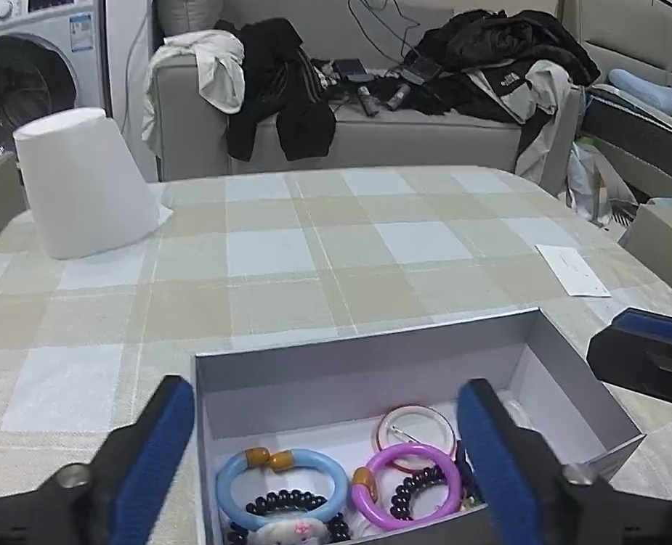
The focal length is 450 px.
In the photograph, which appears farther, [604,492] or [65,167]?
[65,167]

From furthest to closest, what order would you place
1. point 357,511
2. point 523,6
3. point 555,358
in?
point 523,6 > point 555,358 > point 357,511

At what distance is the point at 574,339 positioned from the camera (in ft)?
0.994

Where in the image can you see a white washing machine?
(22, 70)

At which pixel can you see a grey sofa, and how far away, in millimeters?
(396, 136), 1185 millimeters

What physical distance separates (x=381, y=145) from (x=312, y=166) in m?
0.200

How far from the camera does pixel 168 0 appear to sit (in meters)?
1.114

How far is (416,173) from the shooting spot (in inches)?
22.52

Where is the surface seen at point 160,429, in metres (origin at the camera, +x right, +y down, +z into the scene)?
(-0.039, 0.035, 0.090)

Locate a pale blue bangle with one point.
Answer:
[283, 488]

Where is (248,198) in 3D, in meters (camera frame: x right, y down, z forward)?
(-0.096, -0.081, 0.479)

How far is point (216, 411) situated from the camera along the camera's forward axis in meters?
0.198

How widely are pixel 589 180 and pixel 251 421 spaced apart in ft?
5.461

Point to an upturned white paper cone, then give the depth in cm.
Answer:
(83, 194), 33.9 cm

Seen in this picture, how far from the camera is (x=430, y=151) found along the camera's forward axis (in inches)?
48.70

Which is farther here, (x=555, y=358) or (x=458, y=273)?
(x=458, y=273)

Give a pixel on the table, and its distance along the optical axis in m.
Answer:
(323, 244), 0.399 m

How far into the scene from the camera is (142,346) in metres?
0.275

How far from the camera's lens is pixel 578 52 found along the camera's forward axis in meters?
1.296

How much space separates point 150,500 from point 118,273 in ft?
1.010

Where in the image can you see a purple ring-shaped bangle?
(407, 488)

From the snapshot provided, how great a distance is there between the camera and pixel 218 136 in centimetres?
107.4

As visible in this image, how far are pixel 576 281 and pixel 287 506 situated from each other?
32.4 cm
